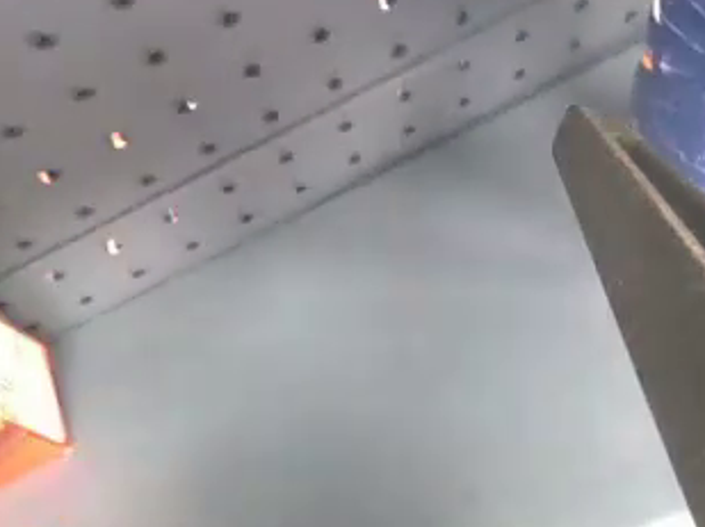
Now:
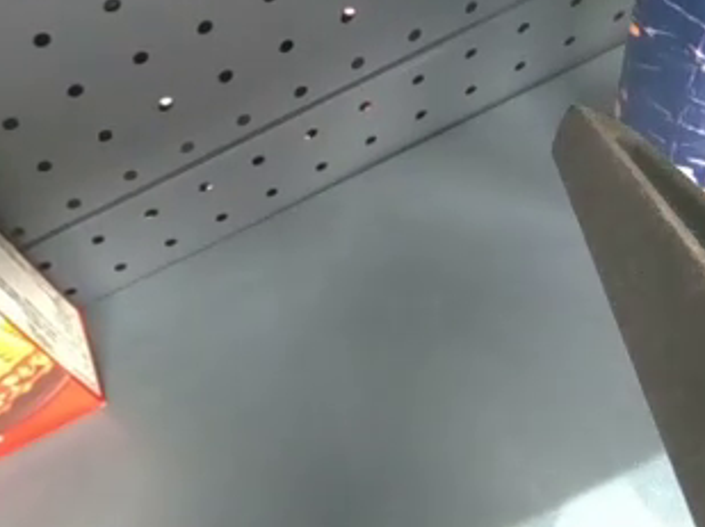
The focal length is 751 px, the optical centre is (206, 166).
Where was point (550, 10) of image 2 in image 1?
[552, 16]
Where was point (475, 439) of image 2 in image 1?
[464, 496]
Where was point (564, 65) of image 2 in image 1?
[567, 70]
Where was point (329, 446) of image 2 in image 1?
[307, 500]
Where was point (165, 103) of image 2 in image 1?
[122, 137]
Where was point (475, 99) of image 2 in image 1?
[469, 111]
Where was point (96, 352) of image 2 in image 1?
[62, 390]
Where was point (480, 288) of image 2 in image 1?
[472, 325]
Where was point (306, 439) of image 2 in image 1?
[283, 492]
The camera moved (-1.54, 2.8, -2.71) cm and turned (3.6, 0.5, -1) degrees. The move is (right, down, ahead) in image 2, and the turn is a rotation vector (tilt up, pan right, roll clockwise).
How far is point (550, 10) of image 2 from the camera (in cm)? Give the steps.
In image 1: (552, 16)
Lens distortion: small
With the camera's turn undone = (552, 16) rotated by (-3.6, -0.5, 1) degrees = (543, 71)
Parallax in y = 71 - 10 = 61 px
Pixels from centre = 71 - 166 = -95 px
Depth = (focal length · move down - pixels from centre · move ahead) / parallax = (751 · 2.8 - (-95) · (-2.71)) / 61 = (2102.8 - 257.45) / 61 = 1845.35 / 61 = 30.3 cm
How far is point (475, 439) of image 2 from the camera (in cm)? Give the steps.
In image 1: (464, 496)
Lens distortion: small
With the camera's turn undone = (464, 496) rotated by (-3.6, -0.5, 1) degrees = (458, 557)
Parallax in y = 557 - 439 = 118 px
Pixels from centre = 557 - 166 = 391 px
Depth = (focal length · move down - pixels from centre · move ahead) / parallax = (751 · 2.8 - 391 · (-2.71)) / 118 = (2102.8 - (-1059.61)) / 118 = 3162.41 / 118 = 26.8 cm
